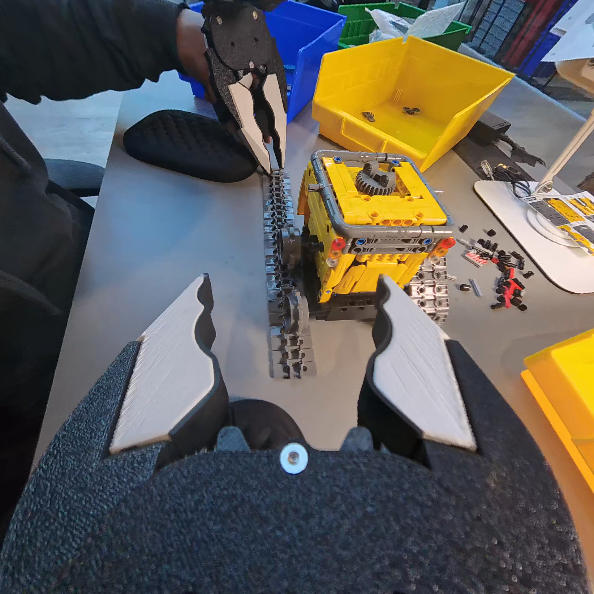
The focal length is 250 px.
The yellow brick-built tracked vehicle at (376, 225) sits 155 mm from the camera.
The camera is separated from the blue bin at (305, 48) by 365 mm.
The real-world distance between the yellow bin at (402, 106) and the blue bin at (305, 48) is approximately 291 mm.
The distance between the camera and the sheet at (562, 211) comes out to 386 mm.
